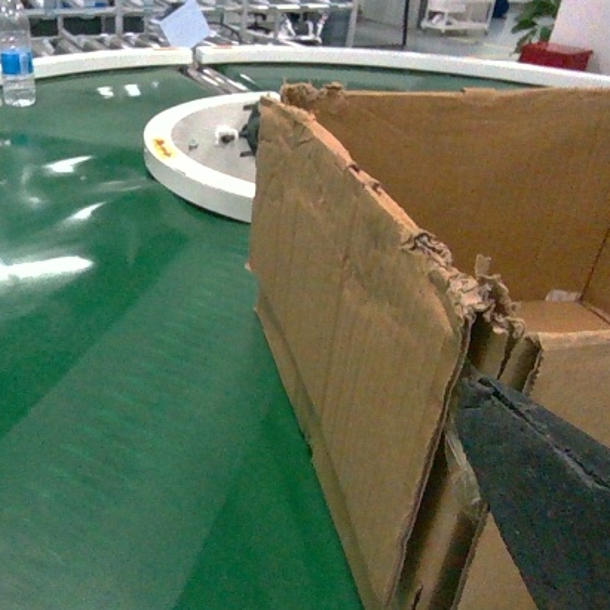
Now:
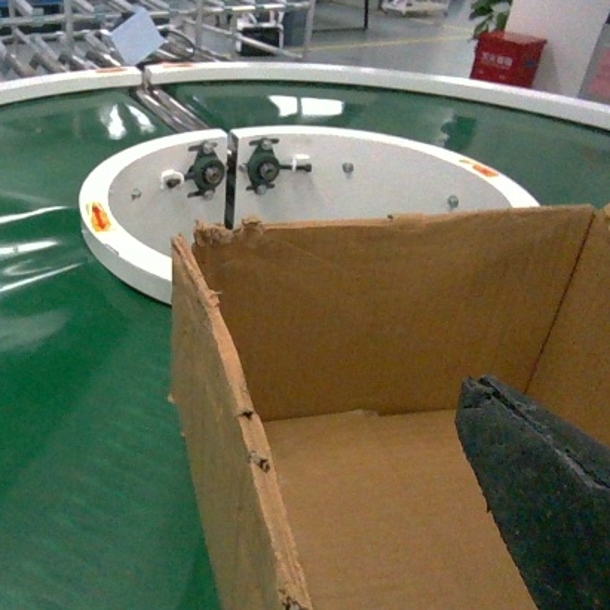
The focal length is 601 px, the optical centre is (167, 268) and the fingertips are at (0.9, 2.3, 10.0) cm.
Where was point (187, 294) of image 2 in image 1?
[279, 132]
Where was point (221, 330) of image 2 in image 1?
[323, 132]
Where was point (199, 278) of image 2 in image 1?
[293, 109]
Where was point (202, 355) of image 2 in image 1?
[296, 175]
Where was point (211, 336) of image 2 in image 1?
[311, 140]
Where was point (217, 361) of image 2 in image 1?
[320, 151]
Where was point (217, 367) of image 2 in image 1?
[320, 157]
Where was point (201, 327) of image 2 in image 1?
[295, 148]
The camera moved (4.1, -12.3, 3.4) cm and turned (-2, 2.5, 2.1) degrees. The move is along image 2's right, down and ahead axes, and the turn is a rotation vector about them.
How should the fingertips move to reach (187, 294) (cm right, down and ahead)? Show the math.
Same point in image 1: (279, 132)
Lens distortion: small
With the camera's turn undone = (279, 132) rotated by (2, -2.5, -2.1) degrees = (247, 107)
Disparity in y = 107 - 294 = -187 px
Pixels from centre = 107 - 268 = -161 px
Depth = (focal length * move down - pixels from centre * move ahead) / disparity = (601 * (-12.3) - (-161) * 3.4) / (-187) = (-7392.3 - (-547.4)) / (-187) = -6844.9 / (-187) = 36.6 cm
Right of the camera = (x - centre x) * depth / focal length = (187 - 167) * 36.6 / 601 = 1.2 cm
Down from the camera = (y - centre y) * depth / focal length = (294 - 268) * 36.6 / 601 = 1.6 cm
From the fingertips = (right, down, depth) - fingertips = (1.2, 1.6, 36.6) - (0.9, 2.3, 10.0) = (0.3, -0.7, 26.6) cm
Would closing now pinch that exact spot? no
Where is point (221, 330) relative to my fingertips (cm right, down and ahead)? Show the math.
Same point in image 1: (323, 132)
Lens distortion: small
With the camera's turn undone = (323, 132) rotated by (2, -2.5, -2.1) degrees = (291, 106)
Disparity in y = 106 - 330 = -224 px
Pixels from centre = 106 - 268 = -162 px
Depth = (focal length * move down - pixels from centre * move ahead) / disparity = (601 * (-12.3) - (-162) * 3.4) / (-224) = (-7392.3 - (-550.8)) / (-224) = -6841.5 / (-224) = 30.5 cm
Right of the camera = (x - centre x) * depth / focal length = (221 - 167) * 30.5 / 601 = 2.7 cm
Down from the camera = (y - centre y) * depth / focal length = (330 - 268) * 30.5 / 601 = 3.1 cm
From the fingertips = (right, down, depth) - fingertips = (2.7, 3.1, 30.5) - (0.9, 2.3, 10.0) = (1.8, 0.8, 20.5) cm
Would closing now pinch that exact spot? no
